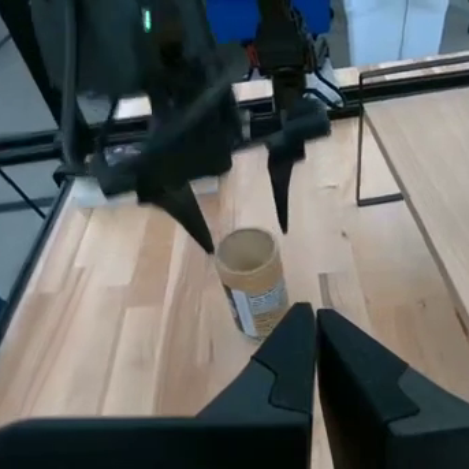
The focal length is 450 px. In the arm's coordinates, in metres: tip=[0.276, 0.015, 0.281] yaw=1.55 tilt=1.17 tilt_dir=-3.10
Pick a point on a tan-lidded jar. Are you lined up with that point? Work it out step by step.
Tan-lidded jar: at (249, 255)
Going straight down, the gripper lands: below the image
Gap right in the image ≈ -0.061 m
Gap up in the image ≈ 0.216 m
Image right, in the arm's axes = (cos(yaw), sin(yaw)) = (cos(1.55), sin(1.55)) = (0.021, 1.000)
Image up, in the arm's axes = (-sin(yaw), cos(yaw)) = (-1.000, 0.021)
Move = gap right × image right + gap up × image up = -0.061 × (0.021, 1.000) + 0.216 × (-1.000, 0.021) = (-0.217, -0.056) m
New position = tip + move = (0.276, 0.015) + (-0.217, -0.056) = (0.059, -0.041) m
Length of the move = √((-0.217)² + (-0.056)²) = 0.224 m
Lined up (within 0.02 m)? 0.224 ≥ 0.02, so no
